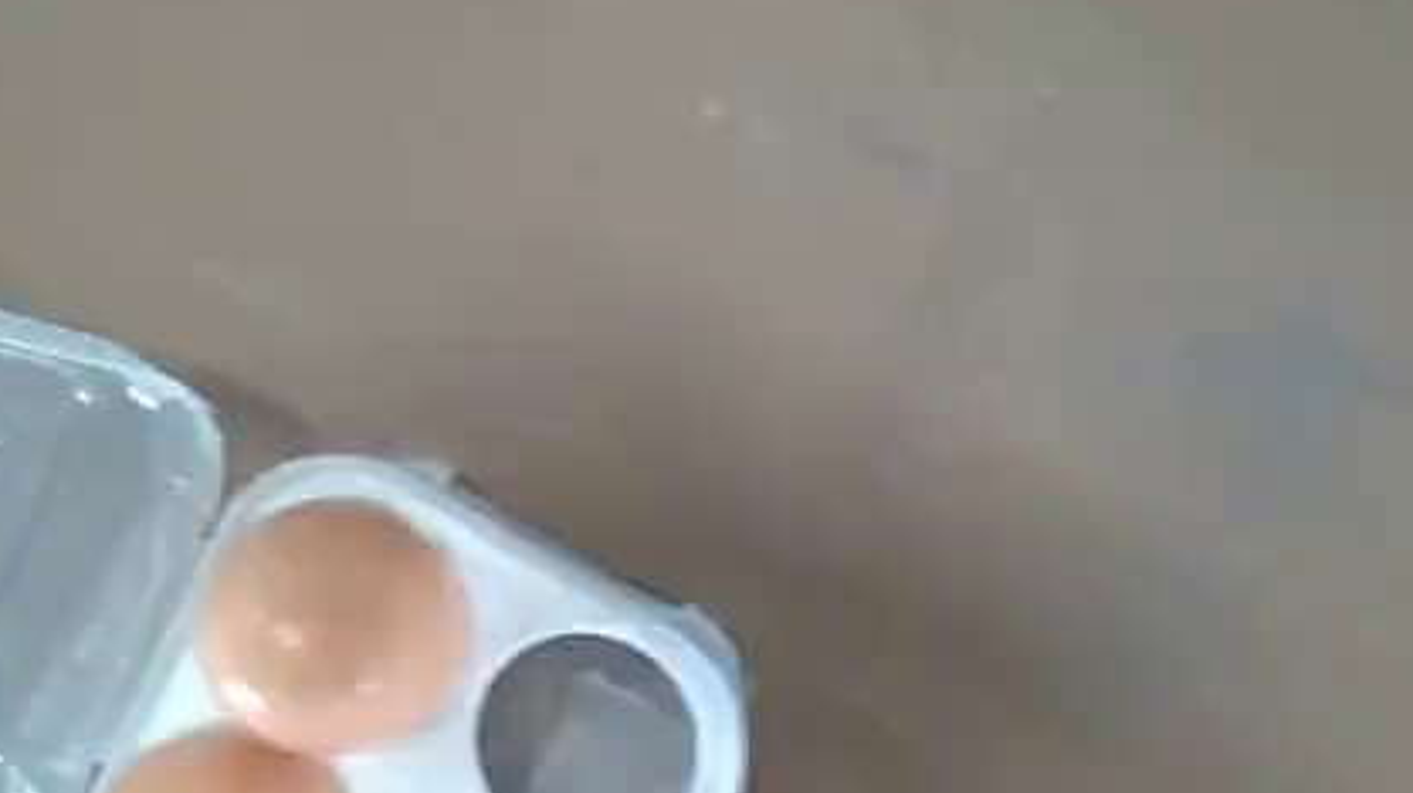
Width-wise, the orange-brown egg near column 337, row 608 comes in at 1.7 inches.
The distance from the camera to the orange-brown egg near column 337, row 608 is 8.2 inches.
